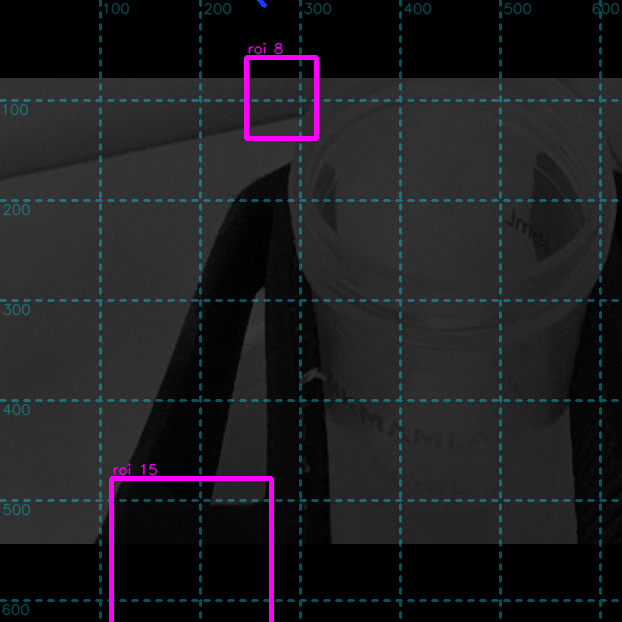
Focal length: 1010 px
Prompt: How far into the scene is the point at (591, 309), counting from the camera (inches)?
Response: I'd say 4.1 inches.

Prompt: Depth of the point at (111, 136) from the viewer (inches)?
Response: Roughly 12.4 inches.

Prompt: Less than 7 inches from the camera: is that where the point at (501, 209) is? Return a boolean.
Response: True

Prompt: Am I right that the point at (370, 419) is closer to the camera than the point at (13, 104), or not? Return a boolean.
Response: True

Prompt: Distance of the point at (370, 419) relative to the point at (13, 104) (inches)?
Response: They're about 8.6 inches apart.

